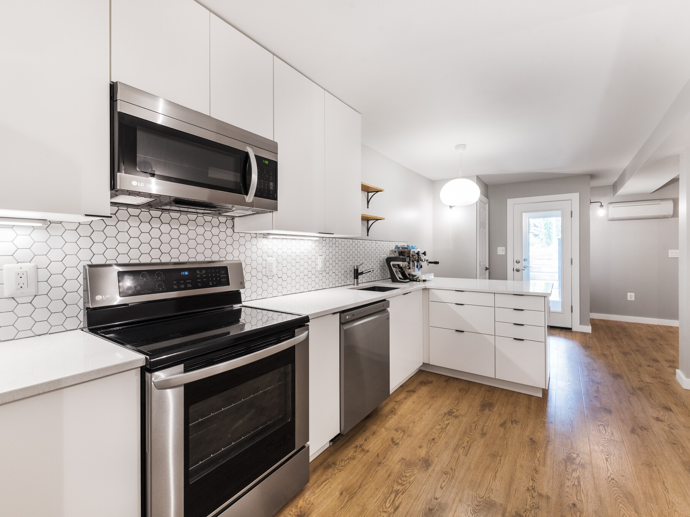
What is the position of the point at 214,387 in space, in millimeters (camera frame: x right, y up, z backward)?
(-478, -475, -1227)

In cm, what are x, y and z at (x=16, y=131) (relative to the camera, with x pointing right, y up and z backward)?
(-99, 39, -104)

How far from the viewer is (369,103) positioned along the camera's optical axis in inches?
97.8

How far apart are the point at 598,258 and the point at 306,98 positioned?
574cm

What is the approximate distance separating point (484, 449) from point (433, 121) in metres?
2.51

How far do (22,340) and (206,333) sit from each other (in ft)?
2.13

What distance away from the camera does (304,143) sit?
206cm

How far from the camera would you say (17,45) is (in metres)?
1.04

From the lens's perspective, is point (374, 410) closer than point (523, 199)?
Yes

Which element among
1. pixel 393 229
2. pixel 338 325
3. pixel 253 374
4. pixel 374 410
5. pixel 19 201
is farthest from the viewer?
pixel 393 229

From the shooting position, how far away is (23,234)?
130 centimetres

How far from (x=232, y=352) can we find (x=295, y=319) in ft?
1.17

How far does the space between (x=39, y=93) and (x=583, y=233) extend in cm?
580

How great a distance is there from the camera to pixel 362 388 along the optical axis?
2.15 metres

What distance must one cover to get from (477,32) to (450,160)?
90.4 inches

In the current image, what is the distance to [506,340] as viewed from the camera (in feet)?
8.95

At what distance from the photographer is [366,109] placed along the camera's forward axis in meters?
2.59

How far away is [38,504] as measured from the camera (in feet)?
2.91

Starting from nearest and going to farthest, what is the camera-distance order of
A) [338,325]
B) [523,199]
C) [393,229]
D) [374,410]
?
[338,325] < [374,410] < [393,229] < [523,199]

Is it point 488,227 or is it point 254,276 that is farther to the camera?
point 488,227

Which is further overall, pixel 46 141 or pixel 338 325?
pixel 338 325

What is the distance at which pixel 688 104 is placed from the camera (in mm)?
2042

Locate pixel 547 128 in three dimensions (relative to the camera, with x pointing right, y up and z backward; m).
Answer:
(1.84, 1.18, -2.85)
